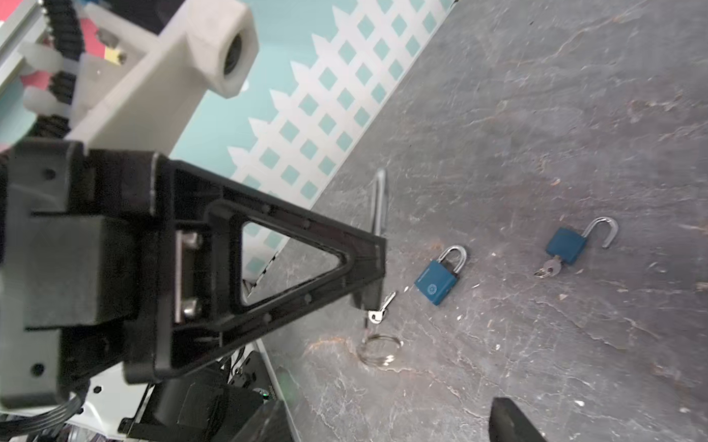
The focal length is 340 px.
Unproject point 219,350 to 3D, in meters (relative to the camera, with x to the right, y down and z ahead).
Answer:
(-0.043, 0.039, 0.115)

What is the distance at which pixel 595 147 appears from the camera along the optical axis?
31.0cm

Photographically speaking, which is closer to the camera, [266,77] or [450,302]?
[450,302]

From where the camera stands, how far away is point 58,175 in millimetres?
99

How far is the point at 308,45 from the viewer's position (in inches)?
25.09

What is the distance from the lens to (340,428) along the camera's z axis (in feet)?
1.19

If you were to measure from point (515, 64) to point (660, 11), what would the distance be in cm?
15.6

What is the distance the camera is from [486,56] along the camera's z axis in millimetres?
502

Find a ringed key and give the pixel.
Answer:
(379, 314)

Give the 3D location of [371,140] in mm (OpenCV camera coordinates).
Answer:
(34, -135, 616)

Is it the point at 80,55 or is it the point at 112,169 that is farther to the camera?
the point at 80,55

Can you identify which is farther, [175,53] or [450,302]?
[450,302]

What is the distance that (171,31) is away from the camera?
0.447 ft

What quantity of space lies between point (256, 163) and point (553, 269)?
0.54 m

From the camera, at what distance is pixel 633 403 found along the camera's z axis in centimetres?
20.5

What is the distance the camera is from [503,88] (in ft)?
1.45

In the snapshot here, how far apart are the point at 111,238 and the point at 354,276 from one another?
7.5cm

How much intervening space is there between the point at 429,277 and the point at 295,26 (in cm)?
48.9
